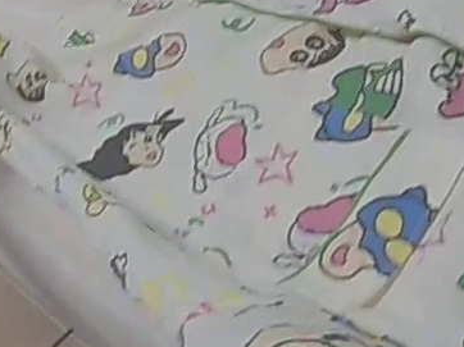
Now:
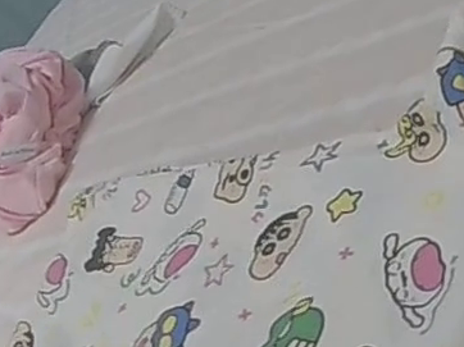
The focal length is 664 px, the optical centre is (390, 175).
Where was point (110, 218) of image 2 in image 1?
out of view
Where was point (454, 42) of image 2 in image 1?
out of view
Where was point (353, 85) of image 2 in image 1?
out of view
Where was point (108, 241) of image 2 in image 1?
out of view
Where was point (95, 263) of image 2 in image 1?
out of view
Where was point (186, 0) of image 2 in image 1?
out of view
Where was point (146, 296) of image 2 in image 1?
out of view
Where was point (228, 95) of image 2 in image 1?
out of view
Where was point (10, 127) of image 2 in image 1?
out of view
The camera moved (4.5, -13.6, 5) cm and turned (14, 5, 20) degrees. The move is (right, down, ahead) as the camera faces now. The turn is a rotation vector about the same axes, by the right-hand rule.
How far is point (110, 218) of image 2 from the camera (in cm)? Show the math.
In image 1: out of view, so can't triangulate
Estimated depth ~ 54.1 cm
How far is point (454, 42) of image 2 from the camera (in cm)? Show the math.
In image 1: out of view, so can't triangulate
Estimated depth ~ 39.6 cm
